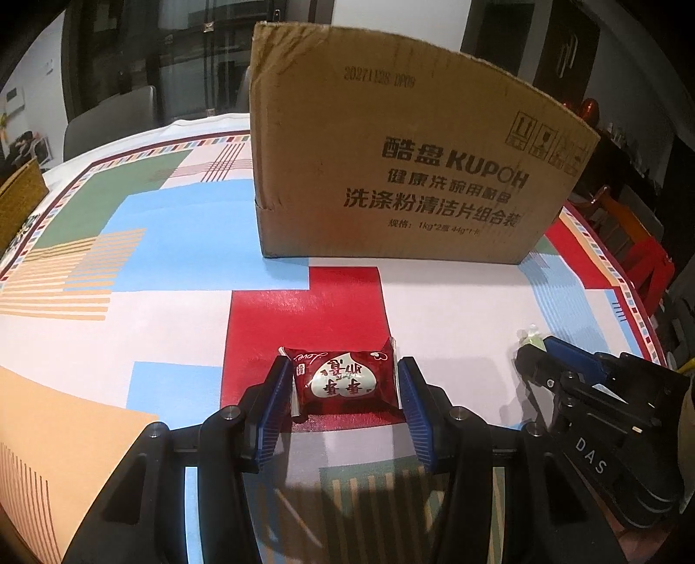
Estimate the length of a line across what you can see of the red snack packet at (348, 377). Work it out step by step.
Physical size: about 4.4 cm
Edge pixels: (294, 382), (395, 374)
Size in pixels = sqrt((395 - 294)^2 + (382 - 374)^2) = 101 px
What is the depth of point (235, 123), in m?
0.389
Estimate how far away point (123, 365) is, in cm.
11.7
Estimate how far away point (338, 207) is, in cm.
15.0
